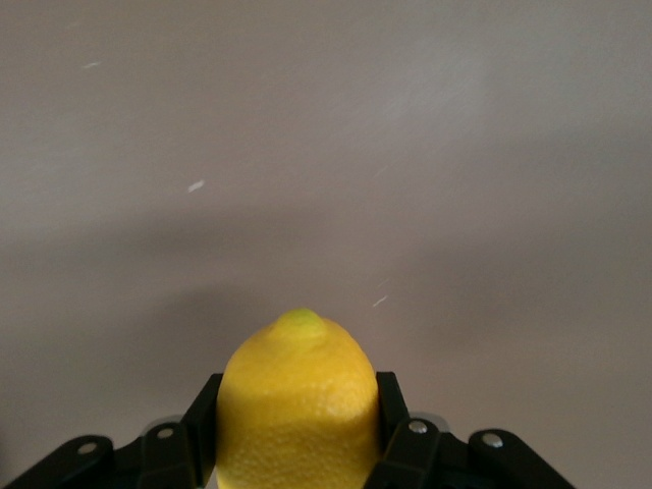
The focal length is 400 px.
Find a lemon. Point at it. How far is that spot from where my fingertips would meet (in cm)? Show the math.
Where the fingertips would meet: at (302, 389), depth ≈ 16.4 cm
Lemon: at (297, 397), depth ≈ 11.4 cm
Ahead = object depth - fingertip depth = 11.4 - 16.4 = -5.0 cm
Right of the fingertips ≈ 0.2 cm
Down from the fingertips ≈ -1.6 cm
Distance = √(ahead² + right² + down²) = √((-5.0)² + 0.2² + (-1.6)²) = 5.3 cm
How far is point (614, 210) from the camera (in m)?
0.298
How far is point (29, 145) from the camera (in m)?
0.264
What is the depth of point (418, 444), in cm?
10.5
